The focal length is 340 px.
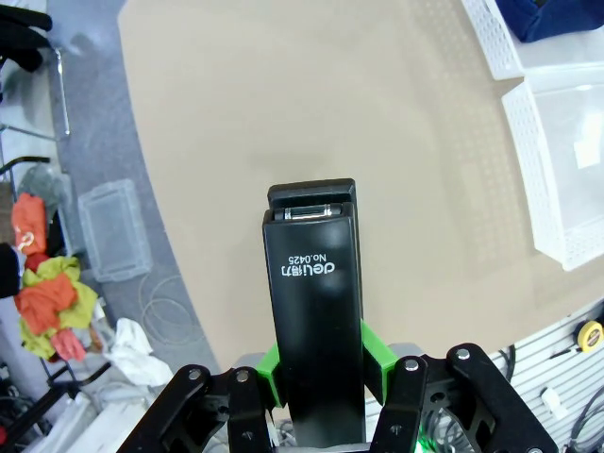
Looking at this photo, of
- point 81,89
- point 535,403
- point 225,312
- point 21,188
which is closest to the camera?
point 225,312

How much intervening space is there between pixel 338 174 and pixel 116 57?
57.94 inches

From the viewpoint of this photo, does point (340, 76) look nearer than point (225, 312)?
Yes

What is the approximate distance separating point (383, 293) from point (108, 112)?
4.829 feet

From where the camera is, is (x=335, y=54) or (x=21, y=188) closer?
(x=335, y=54)

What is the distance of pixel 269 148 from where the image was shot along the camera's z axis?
0.36 meters

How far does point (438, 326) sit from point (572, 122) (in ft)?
1.07

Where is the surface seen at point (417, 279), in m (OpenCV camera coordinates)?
(0.131, 0.054, 0.376)

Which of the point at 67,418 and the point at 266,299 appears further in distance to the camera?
the point at 67,418

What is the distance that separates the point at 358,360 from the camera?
0.370 ft

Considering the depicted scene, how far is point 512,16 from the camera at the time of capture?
0.993 feet

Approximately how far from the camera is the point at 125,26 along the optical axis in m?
0.34

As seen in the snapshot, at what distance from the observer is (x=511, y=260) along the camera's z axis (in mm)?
369

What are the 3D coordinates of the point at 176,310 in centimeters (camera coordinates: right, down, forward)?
(-53.7, 32.9, 136.7)

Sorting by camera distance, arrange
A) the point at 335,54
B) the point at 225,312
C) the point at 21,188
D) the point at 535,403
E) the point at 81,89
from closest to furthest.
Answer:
the point at 335,54, the point at 225,312, the point at 535,403, the point at 21,188, the point at 81,89

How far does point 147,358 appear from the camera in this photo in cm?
139.1

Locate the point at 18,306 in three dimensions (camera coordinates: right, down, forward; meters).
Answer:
(-1.240, 0.322, 1.106)

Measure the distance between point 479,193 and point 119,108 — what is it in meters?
1.48

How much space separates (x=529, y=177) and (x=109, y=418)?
5.747 ft

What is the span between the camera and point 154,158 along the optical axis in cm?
36.7

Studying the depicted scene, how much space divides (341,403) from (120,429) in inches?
61.66

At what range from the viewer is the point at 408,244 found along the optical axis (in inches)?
14.59

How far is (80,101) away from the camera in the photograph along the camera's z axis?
130.3cm
